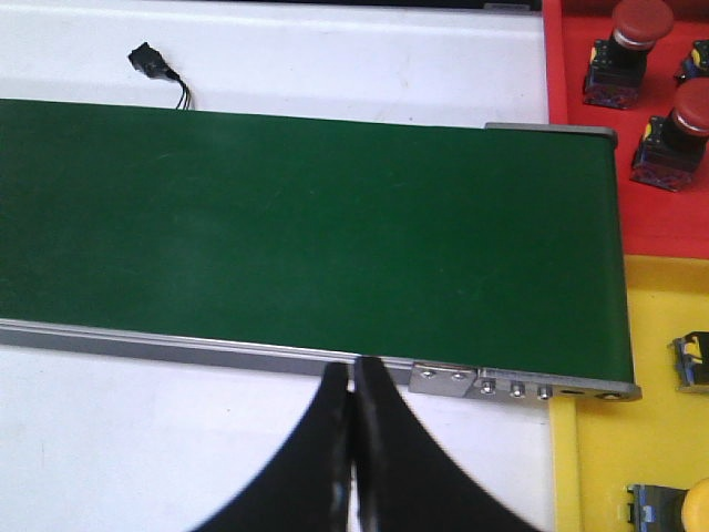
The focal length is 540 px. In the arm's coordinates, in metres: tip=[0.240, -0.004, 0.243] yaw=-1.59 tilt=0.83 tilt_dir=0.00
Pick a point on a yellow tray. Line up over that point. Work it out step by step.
Yellow tray: at (612, 446)
Where the gripper would land: (374, 475)
Error right in the picture ≈ 0.140 m
Error up in the picture ≈ 0.019 m
Picture right, in the arm's axes = (cos(yaw), sin(yaw)) = (cos(-1.59), sin(-1.59)) = (-0.019, -1.000)
Picture up, in the arm's axes = (-sin(yaw), cos(yaw)) = (1.000, -0.019)
Move = error right * picture right + error up * picture up = 0.140 * (-0.019, -1.000) + 0.019 * (1.000, -0.019) = (0.016, -0.140) m
Target = tip + move = (0.240, -0.004) + (0.016, -0.140) = (0.256, -0.144) m
Distance to move = sqrt(0.016^2 + (-0.140)^2) = 0.141 m
Lined up before moving (within 0.02 m)? 0.141 >= 0.02, so no
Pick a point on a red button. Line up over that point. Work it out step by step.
Red button: at (644, 21)
Where the gripper would land: (374, 475)
Error right in the picture ≈ 0.185 m
Error up in the picture ≈ 0.269 m
Picture right, in the arm's axes = (cos(yaw), sin(yaw)) = (cos(-1.59), sin(-1.59)) = (-0.019, -1.000)
Picture up, in the arm's axes = (-sin(yaw), cos(yaw)) = (1.000, -0.019)
Move = error right * picture right + error up * picture up = 0.185 * (-0.019, -1.000) + 0.269 * (1.000, -0.019) = (0.265, -0.190) m
Target = tip + move = (0.240, -0.004) + (0.265, -0.190) = (0.505, -0.194) m
Distance to move = sqrt(0.265^2 + (-0.190)^2) = 0.326 m
Lined up before moving (within 0.02 m)? 0.326 >= 0.02, so no
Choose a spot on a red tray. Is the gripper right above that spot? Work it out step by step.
Red tray: at (666, 224)
Where the gripper would land: (374, 475)
Error right in the picture ≈ 0.206 m
Error up in the picture ≈ 0.162 m
Picture right, in the arm's axes = (cos(yaw), sin(yaw)) = (cos(-1.59), sin(-1.59)) = (-0.019, -1.000)
Picture up, in the arm's axes = (-sin(yaw), cos(yaw)) = (1.000, -0.019)
Move = error right * picture right + error up * picture up = 0.206 * (-0.019, -1.000) + 0.162 * (1.000, -0.019) = (0.158, -0.209) m
Target = tip + move = (0.240, -0.004) + (0.158, -0.209) = (0.398, -0.213) m
Distance to move = sqrt(0.158^2 + (-0.209)^2) = 0.262 m
Lined up (within 0.02 m)? 0.262 >= 0.02, so no
